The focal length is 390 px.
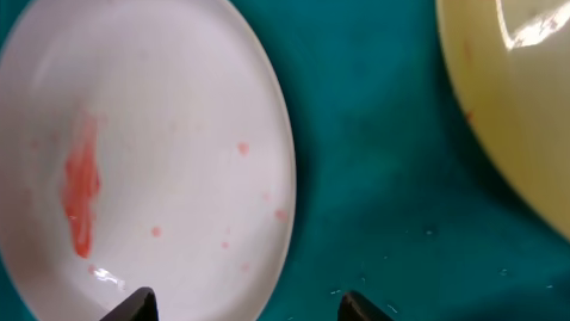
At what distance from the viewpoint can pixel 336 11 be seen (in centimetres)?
14.6

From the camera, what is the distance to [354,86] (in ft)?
0.47

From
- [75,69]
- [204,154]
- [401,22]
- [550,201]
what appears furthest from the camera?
[75,69]

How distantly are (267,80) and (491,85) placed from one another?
70 mm

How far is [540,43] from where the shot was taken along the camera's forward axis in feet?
0.38

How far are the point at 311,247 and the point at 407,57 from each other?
0.254 feet

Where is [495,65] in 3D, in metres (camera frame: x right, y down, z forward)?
(0.059, -0.027, 0.116)

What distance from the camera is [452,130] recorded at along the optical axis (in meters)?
0.13

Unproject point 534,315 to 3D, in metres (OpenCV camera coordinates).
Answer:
(0.078, 0.049, 0.128)

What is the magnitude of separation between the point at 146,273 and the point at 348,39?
0.458 feet

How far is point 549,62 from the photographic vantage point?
11.6 centimetres

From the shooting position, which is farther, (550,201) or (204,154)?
(204,154)

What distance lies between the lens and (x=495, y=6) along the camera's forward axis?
0.381 ft

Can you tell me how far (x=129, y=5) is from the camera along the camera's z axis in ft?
0.56

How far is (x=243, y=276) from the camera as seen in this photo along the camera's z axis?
159 millimetres

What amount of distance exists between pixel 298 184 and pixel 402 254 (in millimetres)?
45

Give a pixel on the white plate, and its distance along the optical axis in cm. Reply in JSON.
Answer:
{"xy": [142, 160], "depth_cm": 17.9}

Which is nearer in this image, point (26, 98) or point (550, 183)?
point (550, 183)
